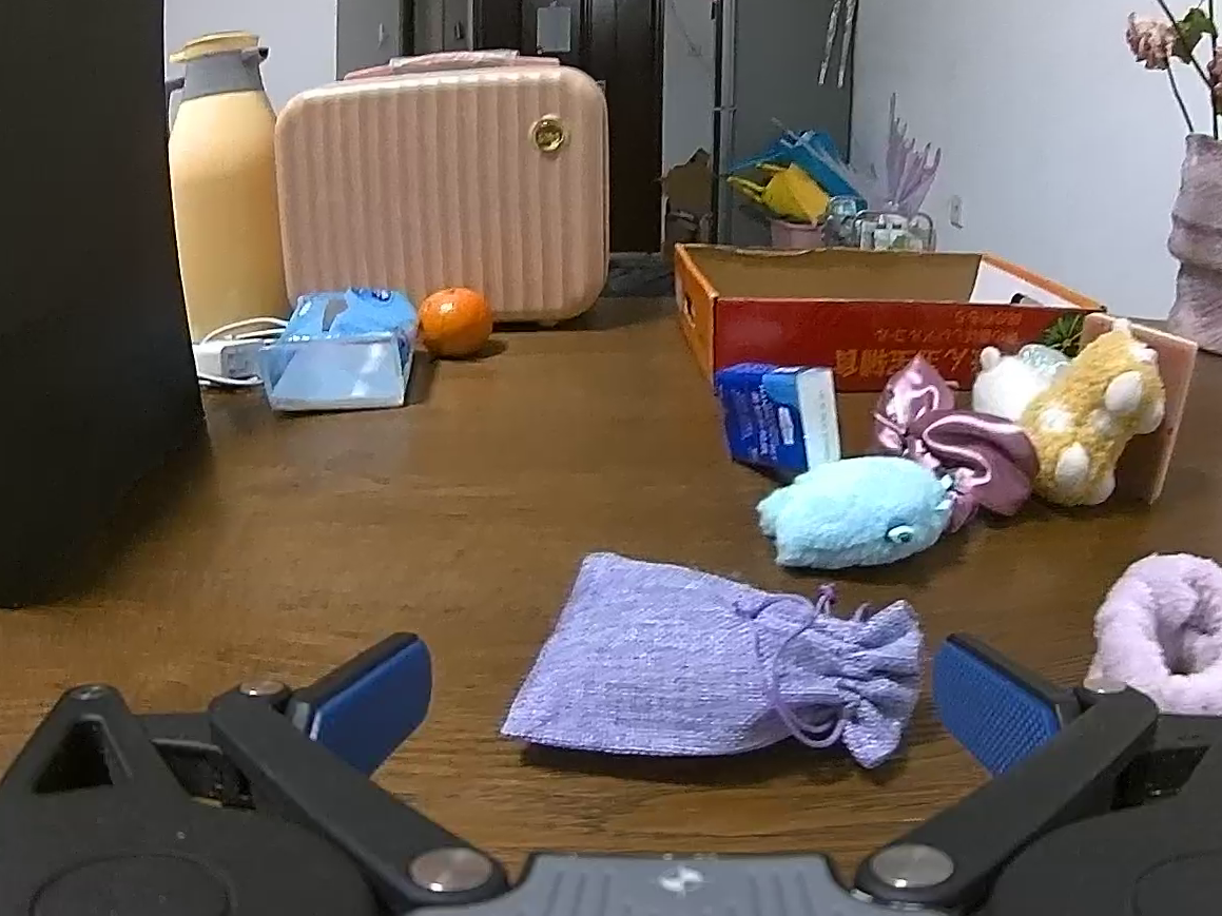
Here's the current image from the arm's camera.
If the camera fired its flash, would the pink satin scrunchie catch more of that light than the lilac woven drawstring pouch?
no

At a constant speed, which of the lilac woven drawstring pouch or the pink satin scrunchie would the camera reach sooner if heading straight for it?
the lilac woven drawstring pouch

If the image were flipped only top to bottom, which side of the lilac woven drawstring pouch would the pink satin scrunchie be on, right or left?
right

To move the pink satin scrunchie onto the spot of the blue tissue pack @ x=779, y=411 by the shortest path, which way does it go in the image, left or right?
left

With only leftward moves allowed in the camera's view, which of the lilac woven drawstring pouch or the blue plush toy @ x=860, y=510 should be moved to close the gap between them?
the blue plush toy

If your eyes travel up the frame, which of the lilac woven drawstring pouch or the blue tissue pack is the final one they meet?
the blue tissue pack

